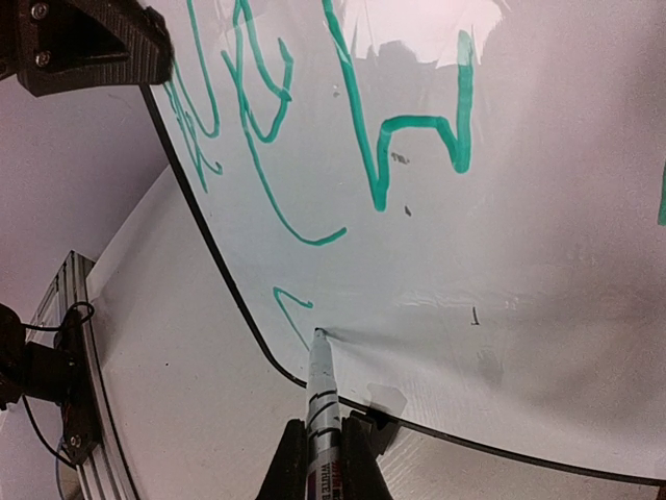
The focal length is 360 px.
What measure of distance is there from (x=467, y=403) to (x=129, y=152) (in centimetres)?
47.6

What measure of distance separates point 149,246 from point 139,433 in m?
0.205

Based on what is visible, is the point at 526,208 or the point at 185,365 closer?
the point at 526,208

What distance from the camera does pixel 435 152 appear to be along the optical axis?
71mm

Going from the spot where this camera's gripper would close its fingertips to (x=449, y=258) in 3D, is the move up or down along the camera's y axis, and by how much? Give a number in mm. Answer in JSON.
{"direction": "up", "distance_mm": 50}

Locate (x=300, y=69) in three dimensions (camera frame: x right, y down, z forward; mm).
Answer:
(-6, -42, 76)

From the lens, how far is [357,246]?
100 millimetres

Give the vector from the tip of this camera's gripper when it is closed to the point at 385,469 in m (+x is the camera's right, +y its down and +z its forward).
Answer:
(0.031, 0.066, 0.074)

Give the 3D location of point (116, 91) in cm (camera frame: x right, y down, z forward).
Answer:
(-25.9, -20.0, 36.3)

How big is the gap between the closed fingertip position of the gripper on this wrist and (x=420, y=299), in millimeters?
46

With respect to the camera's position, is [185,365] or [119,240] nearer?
[185,365]

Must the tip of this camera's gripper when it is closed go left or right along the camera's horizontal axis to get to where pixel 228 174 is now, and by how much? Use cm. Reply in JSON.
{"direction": "left", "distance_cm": 3.4}

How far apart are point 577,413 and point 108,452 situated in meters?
0.367

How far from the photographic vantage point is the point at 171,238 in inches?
14.11

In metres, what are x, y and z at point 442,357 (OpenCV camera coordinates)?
(0.038, 0.034, 0.108)

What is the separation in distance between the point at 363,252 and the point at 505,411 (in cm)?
7.8

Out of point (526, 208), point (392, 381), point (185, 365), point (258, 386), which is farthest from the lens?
point (185, 365)

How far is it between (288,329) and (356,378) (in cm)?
3.6

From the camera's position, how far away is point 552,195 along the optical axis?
61mm

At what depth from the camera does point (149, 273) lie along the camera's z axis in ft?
1.161

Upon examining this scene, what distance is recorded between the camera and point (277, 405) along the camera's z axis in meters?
0.216

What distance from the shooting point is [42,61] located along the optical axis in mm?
97

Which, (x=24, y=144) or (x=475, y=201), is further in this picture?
(x=24, y=144)

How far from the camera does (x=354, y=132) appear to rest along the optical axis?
0.079 meters

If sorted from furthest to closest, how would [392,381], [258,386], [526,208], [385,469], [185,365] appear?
[185,365] → [258,386] → [385,469] → [392,381] → [526,208]

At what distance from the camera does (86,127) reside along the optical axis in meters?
0.365

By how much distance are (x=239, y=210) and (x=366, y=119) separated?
0.061 meters
